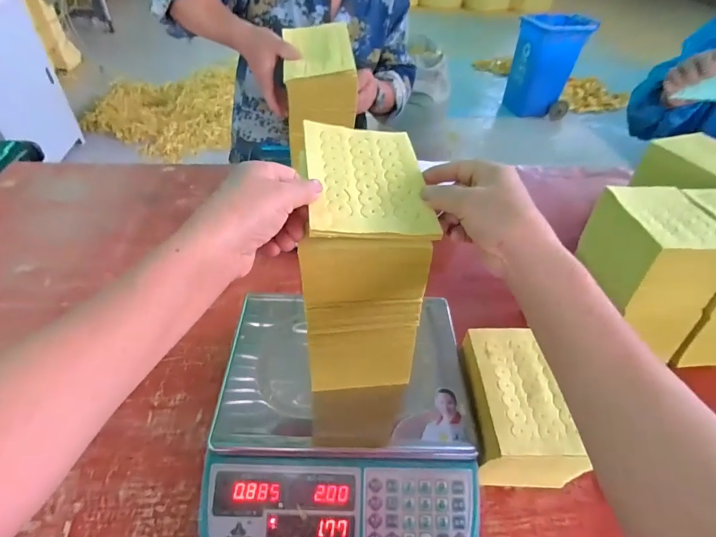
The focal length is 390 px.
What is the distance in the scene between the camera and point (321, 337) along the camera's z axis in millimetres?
414

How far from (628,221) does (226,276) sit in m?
0.579

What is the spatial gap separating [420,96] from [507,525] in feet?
7.492

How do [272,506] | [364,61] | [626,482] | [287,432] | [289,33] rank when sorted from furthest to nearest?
[364,61]
[289,33]
[287,432]
[272,506]
[626,482]

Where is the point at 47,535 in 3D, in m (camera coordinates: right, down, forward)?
(-0.347, 0.298, 0.432)

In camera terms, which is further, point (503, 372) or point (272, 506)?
point (503, 372)

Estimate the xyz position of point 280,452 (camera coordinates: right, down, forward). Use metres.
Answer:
(-0.088, 0.211, 0.446)

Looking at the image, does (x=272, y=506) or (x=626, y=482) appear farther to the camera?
(x=272, y=506)

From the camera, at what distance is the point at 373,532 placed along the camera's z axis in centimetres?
41.2

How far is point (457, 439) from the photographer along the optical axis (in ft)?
1.426

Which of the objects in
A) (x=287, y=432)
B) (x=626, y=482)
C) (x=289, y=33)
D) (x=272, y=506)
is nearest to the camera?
(x=626, y=482)

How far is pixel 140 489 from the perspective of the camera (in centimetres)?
47.2

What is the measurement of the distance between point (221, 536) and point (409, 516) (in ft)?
0.647

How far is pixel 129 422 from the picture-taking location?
52.6 centimetres

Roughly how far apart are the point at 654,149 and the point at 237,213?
2.626 feet

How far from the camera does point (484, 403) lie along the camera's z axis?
45.2 cm

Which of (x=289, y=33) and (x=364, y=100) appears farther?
(x=364, y=100)

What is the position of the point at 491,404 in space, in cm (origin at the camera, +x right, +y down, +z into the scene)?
(15.1, 15.4, 44.5)

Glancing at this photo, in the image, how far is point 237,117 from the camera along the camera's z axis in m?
1.055

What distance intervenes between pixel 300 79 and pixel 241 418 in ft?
1.674

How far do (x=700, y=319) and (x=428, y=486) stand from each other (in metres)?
0.482

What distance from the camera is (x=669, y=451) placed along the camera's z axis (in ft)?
0.785

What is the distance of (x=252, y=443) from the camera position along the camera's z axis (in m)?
0.442
